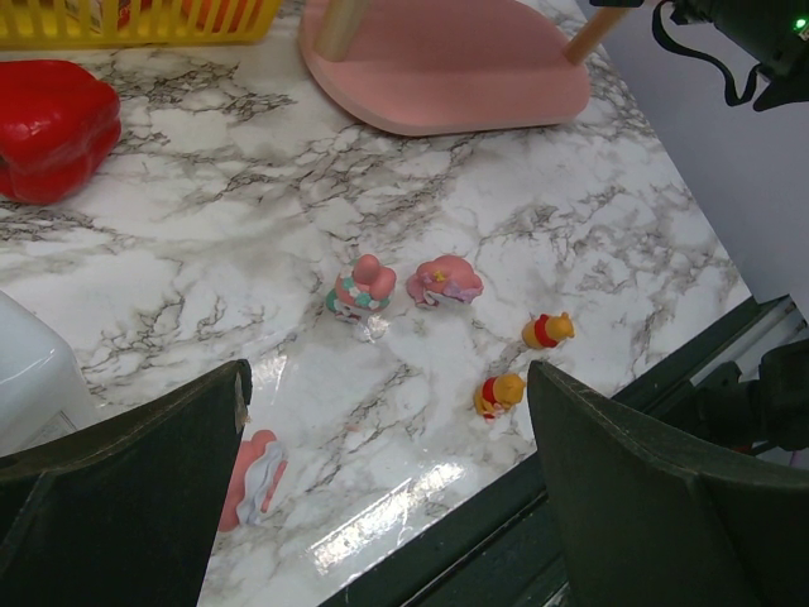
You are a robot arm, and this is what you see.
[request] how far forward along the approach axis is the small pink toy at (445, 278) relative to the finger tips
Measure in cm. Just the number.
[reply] 18.7
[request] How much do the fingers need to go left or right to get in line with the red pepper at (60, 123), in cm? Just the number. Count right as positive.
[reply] -19.8
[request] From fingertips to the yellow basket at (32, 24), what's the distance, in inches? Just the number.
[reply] 14.9
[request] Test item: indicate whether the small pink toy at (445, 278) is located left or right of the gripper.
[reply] right
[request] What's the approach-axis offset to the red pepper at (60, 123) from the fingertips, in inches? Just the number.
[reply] 7.4
